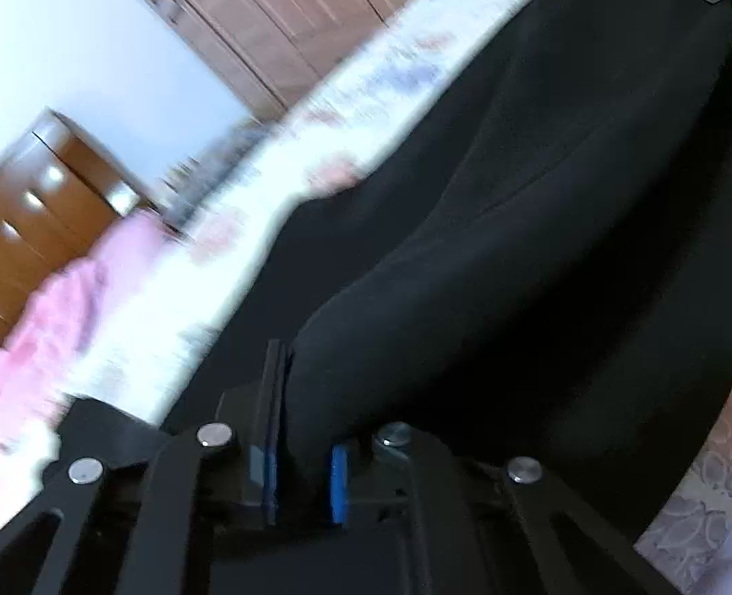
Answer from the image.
Q: Estimate the camera's range to the spot at pixel column 603, row 414.
A: approximately 0.13 meters
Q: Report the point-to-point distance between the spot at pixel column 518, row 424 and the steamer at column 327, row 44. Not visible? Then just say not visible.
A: not visible
Q: From where the camera is, is the flowered bed cover at column 377, row 75 the more distant one compared to the spot at pixel column 168, row 239? Not visible? Then just say not visible.
A: nope
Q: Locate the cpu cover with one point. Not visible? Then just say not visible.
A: not visible
Q: What distance separates the spot at pixel column 398, row 69 from the camera?
A: approximately 0.44 meters
